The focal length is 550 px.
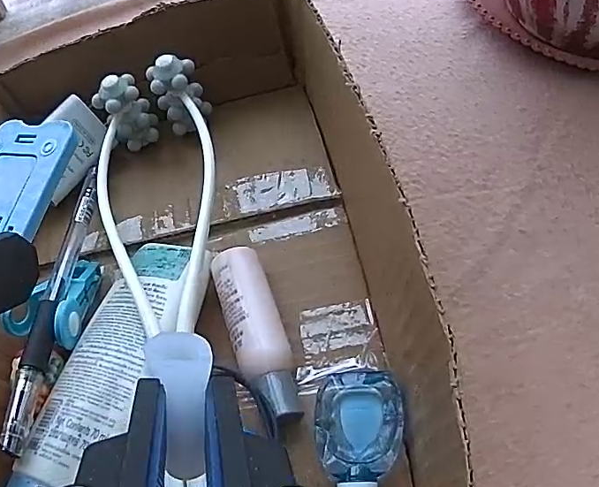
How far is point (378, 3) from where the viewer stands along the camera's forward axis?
12.82 inches

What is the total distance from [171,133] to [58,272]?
10.3 centimetres

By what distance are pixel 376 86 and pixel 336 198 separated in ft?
0.27

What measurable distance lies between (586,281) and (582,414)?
2.30 inches

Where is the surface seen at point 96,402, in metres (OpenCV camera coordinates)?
(-0.069, 0.056, 0.175)

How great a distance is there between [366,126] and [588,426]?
0.15 metres

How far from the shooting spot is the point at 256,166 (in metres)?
0.26

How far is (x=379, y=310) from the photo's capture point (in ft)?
0.69

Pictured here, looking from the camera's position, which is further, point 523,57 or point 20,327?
point 523,57

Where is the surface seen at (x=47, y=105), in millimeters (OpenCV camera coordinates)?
(-132, -75, 261)

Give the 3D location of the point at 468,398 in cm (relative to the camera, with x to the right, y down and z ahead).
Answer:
(6.8, 5.9, 20.1)

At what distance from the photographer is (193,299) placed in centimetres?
19.4

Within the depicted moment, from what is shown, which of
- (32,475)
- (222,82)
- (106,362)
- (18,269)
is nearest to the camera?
(18,269)

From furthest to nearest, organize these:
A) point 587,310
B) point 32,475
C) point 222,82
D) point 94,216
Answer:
point 222,82
point 94,216
point 587,310
point 32,475

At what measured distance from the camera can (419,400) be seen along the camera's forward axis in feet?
0.56

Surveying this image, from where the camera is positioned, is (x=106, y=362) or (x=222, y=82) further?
(x=222, y=82)

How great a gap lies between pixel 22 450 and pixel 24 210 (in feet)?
0.30

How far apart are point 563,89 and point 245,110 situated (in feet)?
0.59

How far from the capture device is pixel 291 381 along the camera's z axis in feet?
0.64

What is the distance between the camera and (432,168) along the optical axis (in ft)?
0.84

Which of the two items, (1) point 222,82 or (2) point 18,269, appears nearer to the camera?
(2) point 18,269

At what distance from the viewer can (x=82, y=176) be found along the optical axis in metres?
0.25

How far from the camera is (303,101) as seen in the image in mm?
278
